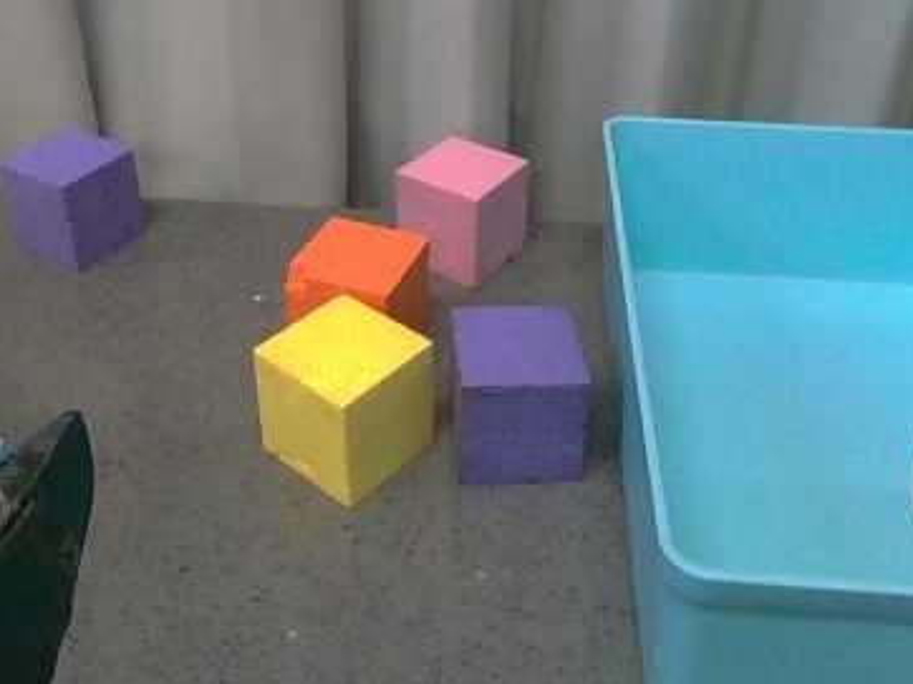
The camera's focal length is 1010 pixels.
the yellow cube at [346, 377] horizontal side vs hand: Left
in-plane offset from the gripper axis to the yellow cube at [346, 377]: Left: 33 millimeters; down: 213 millimeters
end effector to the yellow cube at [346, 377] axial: 270 millimeters
